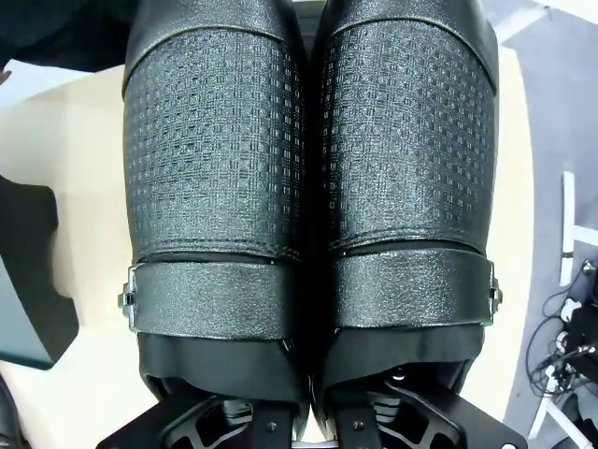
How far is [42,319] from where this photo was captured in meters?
0.258

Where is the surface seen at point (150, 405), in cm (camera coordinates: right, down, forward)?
(-17.2, 20.0, 32.8)

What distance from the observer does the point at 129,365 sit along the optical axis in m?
0.321

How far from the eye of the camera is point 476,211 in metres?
0.099

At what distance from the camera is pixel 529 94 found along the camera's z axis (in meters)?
1.031

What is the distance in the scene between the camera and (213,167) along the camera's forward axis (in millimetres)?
94

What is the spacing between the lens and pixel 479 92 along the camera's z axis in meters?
0.099

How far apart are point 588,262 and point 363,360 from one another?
1.659 m

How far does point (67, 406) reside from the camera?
13.25 inches

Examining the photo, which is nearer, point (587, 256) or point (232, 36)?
point (232, 36)

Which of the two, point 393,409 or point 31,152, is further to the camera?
point 31,152

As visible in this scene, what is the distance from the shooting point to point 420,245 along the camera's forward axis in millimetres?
91

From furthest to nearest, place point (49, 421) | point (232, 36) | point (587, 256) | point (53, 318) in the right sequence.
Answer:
point (587, 256) → point (49, 421) → point (53, 318) → point (232, 36)

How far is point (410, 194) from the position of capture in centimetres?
9.3

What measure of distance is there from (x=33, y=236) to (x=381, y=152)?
1.080 feet

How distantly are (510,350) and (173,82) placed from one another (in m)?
0.394

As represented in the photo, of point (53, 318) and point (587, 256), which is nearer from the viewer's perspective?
point (53, 318)

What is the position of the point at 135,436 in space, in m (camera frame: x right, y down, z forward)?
(-0.047, 0.059, 0.076)

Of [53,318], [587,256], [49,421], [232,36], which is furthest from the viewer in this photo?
[587,256]

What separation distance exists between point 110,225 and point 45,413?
1.104 ft

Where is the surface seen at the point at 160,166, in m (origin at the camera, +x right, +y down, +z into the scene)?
(-0.043, -0.020, 0.096)

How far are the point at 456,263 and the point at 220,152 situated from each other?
7.5cm

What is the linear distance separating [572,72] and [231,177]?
5.455 ft
